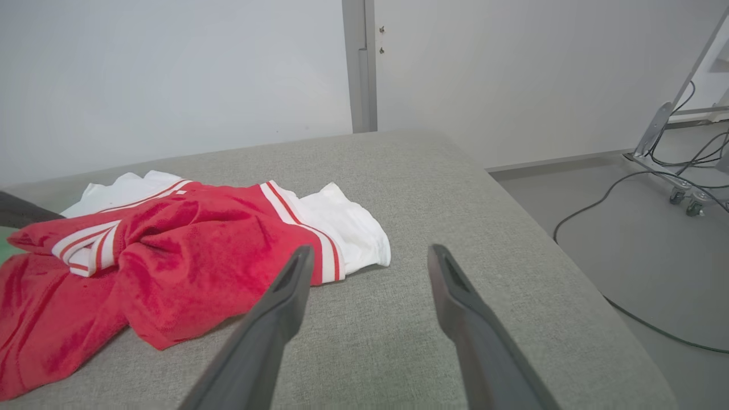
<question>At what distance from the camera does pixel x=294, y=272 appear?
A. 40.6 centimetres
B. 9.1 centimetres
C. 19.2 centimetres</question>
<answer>B</answer>
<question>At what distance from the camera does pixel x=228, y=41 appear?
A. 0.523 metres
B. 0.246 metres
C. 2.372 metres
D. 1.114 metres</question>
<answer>A</answer>
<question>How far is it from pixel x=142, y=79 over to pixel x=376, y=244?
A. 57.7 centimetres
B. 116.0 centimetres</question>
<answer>A</answer>
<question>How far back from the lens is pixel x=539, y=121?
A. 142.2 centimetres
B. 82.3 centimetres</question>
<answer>B</answer>
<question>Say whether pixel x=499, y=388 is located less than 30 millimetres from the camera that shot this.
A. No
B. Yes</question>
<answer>A</answer>
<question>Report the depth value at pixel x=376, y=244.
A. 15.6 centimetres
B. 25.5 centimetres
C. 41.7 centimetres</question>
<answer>B</answer>
